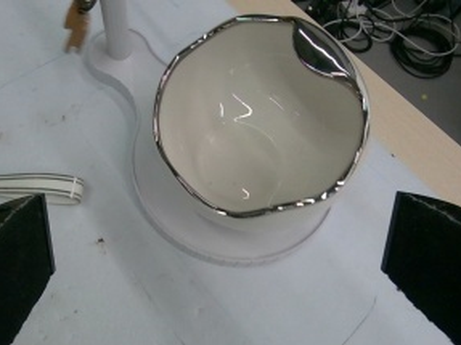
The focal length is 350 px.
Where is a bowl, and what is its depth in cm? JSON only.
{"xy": [261, 105], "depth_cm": 25.4}
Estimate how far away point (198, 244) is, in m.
0.25
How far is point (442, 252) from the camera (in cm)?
7.6
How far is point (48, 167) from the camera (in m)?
0.28
